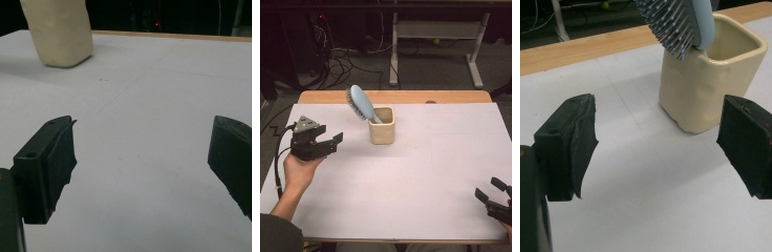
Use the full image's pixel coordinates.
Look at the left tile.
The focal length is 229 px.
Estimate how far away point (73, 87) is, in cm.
31.9
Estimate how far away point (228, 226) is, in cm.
14.1
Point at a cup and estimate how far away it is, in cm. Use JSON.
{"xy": [58, 32], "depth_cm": 34.0}
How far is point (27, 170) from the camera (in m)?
0.07
